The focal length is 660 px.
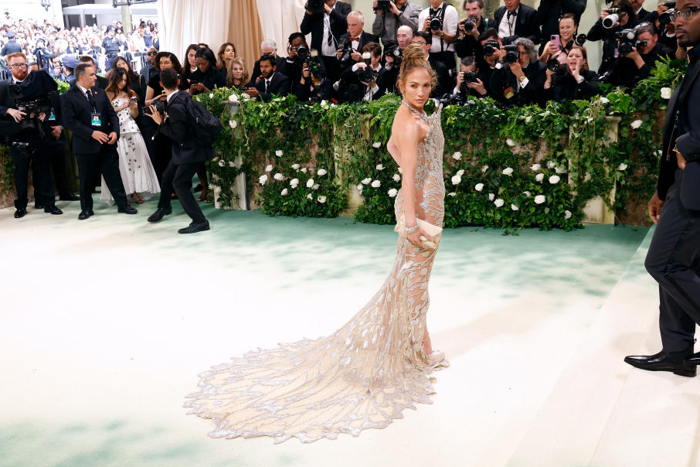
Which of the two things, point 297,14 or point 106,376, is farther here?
point 297,14

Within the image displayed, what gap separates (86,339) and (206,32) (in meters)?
6.07

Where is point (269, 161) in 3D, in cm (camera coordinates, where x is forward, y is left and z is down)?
(761, 92, -83)

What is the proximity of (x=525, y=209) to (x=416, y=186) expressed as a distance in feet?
11.5

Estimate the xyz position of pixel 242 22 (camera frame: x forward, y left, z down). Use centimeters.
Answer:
(998, 162, -316)

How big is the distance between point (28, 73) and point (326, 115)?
3894 mm

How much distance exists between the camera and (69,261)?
243 inches

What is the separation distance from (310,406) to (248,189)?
505 cm

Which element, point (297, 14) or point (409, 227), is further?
point (297, 14)

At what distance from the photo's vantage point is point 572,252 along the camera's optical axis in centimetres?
574

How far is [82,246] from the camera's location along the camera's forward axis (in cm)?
670

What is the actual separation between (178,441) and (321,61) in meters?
5.83

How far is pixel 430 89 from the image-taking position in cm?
327

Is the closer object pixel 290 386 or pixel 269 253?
pixel 290 386

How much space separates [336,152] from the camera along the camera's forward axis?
23.4 ft

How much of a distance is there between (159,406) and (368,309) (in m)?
1.17

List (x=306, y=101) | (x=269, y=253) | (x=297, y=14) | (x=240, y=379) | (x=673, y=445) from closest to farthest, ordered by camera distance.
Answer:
(x=673, y=445), (x=240, y=379), (x=269, y=253), (x=306, y=101), (x=297, y=14)

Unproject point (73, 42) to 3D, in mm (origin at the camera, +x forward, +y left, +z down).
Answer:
(11742, 4874, -3361)

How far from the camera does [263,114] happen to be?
24.0 feet

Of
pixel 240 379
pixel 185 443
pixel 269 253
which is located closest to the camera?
pixel 185 443

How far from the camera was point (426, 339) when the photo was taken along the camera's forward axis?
12.0 feet

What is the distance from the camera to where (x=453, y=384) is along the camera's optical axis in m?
3.47

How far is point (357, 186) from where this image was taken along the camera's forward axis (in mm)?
7111
